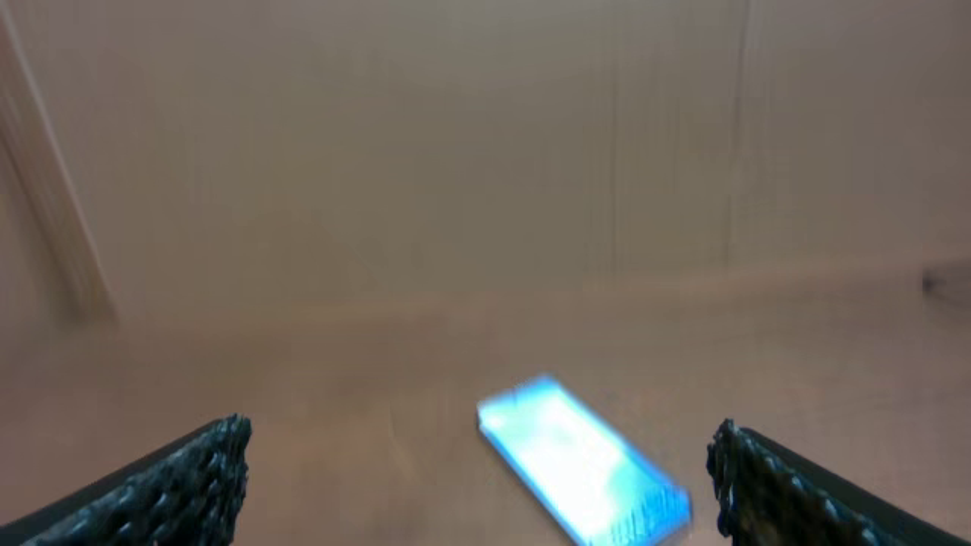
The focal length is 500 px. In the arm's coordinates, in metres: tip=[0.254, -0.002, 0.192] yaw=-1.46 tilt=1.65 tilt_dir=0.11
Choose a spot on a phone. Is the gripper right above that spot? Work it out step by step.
Phone: at (615, 502)
Going straight down, the gripper lands: below the picture
Error right in the picture: about 0.066 m
Error up in the picture: about 0.158 m
Picture right, in the arm's axes = (cos(yaw), sin(yaw)) = (cos(-1.46), sin(-1.46)) = (0.111, -0.994)
Picture up, in the arm's axes = (-sin(yaw), cos(yaw)) = (0.994, 0.111)
Move = error right * picture right + error up * picture up = 0.066 * (0.111, -0.994) + 0.158 * (0.994, 0.111) = (0.164, -0.048) m
Goal = tip + move = (0.254, -0.002) + (0.164, -0.048) = (0.418, -0.050) m
Length of the move = sqrt(0.164^2 + (-0.048)^2) = 0.171 m
Lined up (within 0.02 m)? 0.171 >= 0.02, so no
